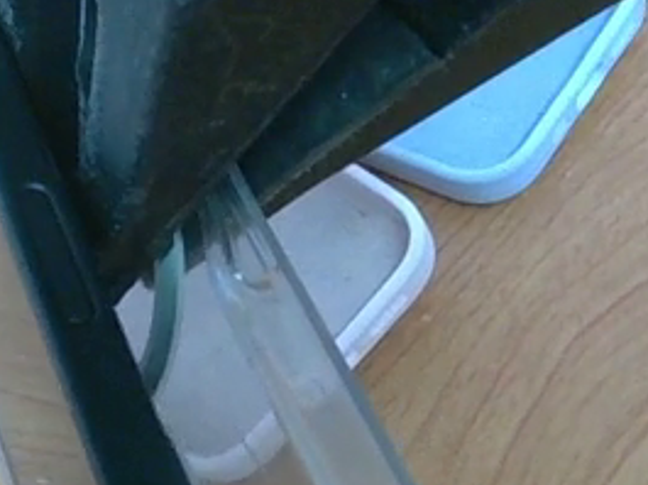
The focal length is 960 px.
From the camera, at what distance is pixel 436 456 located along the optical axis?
0.204 m

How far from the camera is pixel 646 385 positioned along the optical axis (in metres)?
0.203

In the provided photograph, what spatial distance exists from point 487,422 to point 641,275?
0.046 metres

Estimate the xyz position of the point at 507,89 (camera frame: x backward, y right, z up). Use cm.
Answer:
(-24.9, 4.4, 3.8)

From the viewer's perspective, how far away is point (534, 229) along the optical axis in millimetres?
230

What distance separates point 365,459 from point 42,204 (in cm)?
4.3

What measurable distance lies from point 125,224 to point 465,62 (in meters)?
0.037

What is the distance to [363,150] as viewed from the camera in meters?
0.107

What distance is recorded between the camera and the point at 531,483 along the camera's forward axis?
0.644 feet

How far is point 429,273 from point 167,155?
132mm

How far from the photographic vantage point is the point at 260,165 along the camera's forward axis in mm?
109

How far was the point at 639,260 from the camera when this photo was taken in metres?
0.219

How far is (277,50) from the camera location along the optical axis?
2.91 inches

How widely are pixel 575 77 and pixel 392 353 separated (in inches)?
3.16

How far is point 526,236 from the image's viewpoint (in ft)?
0.750

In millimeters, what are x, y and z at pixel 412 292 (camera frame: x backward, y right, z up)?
(-210, 18, -11)

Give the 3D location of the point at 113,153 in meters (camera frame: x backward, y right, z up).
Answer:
(-0.089, -0.020, 0.008)
